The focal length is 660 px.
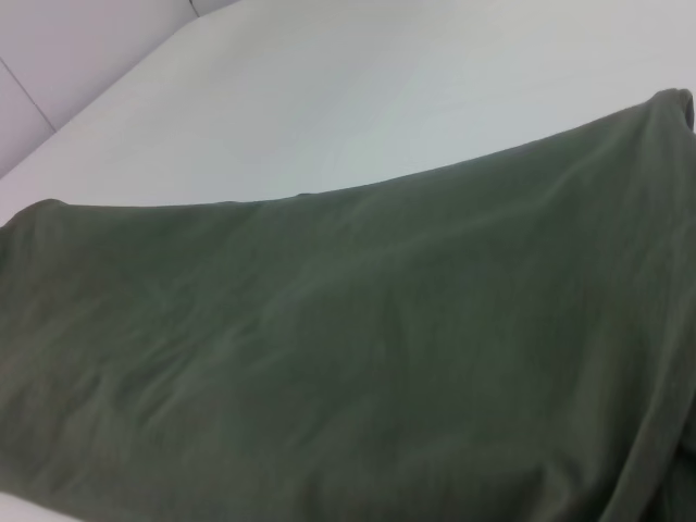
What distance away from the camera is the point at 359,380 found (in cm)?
27.3

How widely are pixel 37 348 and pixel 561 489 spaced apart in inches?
14.15

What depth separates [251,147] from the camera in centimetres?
56.2

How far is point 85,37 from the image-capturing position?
40.69 inches

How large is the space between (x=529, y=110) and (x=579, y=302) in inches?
7.11

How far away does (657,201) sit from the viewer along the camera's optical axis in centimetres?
27.3

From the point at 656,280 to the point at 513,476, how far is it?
0.304 feet

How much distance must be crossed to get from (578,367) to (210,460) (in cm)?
15.3

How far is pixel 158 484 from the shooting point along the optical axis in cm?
28.0

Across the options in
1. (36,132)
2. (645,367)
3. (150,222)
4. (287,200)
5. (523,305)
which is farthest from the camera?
(36,132)

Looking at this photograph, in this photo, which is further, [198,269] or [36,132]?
[36,132]

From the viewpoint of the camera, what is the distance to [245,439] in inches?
10.94

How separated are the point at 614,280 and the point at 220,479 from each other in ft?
0.568

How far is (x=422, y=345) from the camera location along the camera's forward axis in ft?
0.889

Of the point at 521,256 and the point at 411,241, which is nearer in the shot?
the point at 521,256

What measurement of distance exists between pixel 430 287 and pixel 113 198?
1.370ft

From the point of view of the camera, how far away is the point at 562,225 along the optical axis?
289 mm

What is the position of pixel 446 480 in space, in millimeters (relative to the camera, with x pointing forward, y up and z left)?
(215, -70, -30)

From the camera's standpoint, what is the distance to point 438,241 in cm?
31.7

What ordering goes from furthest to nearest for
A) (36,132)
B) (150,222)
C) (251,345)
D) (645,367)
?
(36,132) → (150,222) → (251,345) → (645,367)

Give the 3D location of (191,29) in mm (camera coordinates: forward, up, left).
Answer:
(1137, 401, 278)

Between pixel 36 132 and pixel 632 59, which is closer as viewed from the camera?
pixel 632 59

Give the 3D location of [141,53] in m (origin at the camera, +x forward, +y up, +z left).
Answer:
(1.119, 0.354, 0.357)
